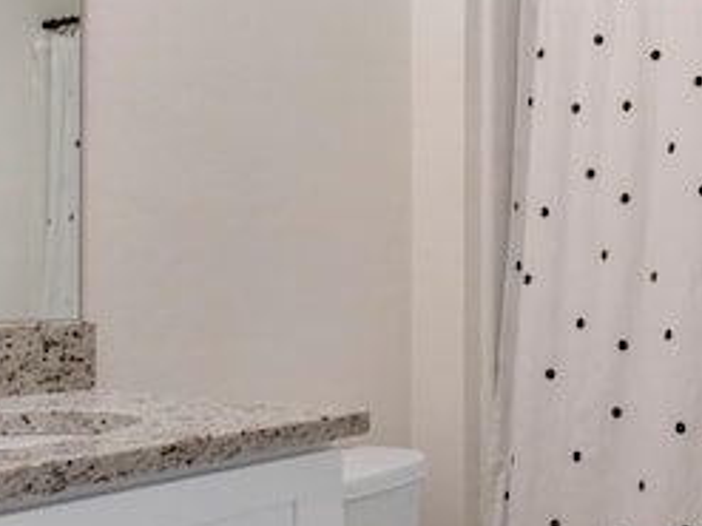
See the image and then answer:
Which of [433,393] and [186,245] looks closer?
[186,245]

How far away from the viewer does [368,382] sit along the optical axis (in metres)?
2.01

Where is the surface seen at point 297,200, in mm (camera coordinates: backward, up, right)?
(-1896, 116, -92)

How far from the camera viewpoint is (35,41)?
157 centimetres

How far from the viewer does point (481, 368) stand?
2.07m

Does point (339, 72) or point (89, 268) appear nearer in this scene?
point (89, 268)

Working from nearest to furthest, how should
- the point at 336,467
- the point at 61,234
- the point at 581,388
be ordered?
the point at 336,467 → the point at 61,234 → the point at 581,388

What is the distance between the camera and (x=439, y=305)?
209cm

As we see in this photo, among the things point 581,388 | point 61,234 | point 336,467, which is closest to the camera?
point 336,467

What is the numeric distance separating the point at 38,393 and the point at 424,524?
917 mm

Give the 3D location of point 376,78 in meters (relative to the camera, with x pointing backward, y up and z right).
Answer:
(-2.06, 0.38, 0.06)

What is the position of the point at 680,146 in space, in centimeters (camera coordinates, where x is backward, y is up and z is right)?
(-183, 23, 65)

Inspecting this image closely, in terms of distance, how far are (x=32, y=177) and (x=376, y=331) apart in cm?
75

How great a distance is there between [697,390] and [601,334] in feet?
0.76

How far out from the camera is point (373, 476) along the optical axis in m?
1.62

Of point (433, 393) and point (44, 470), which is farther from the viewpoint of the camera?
point (433, 393)

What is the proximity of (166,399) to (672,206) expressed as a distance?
102 centimetres

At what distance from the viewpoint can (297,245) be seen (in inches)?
74.4

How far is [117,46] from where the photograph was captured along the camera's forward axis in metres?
1.64

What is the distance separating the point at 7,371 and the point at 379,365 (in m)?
0.76

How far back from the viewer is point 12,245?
1.55 m

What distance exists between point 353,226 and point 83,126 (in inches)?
22.9

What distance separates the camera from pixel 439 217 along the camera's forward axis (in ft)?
6.87
